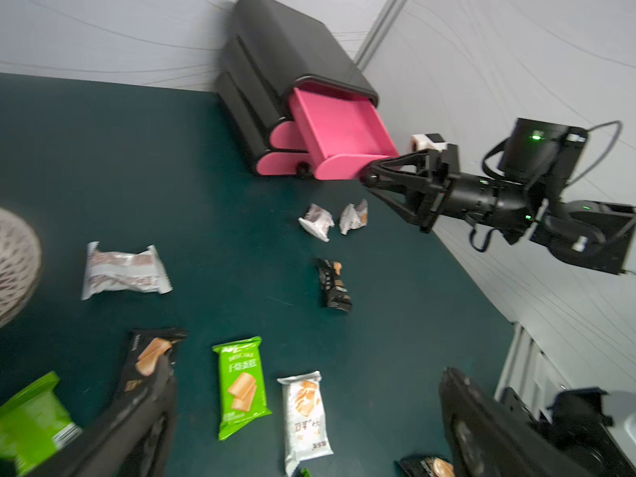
camera distance: point (237, 445) less than point (84, 72)?
yes

depth of the black packet at (146, 355)
24.3cm

Please report the distance between the lens and point (613, 282).
52.0cm

Who's farther from the camera here, the green packet at (15, 429) or point (442, 111)?
point (442, 111)

Let me know the depth of point (39, 67).
34.3cm

Can you tell if point (179, 48) is more than 25cm away from the camera?
yes

What's the range from the camera to point (492, 284)?
65.1cm

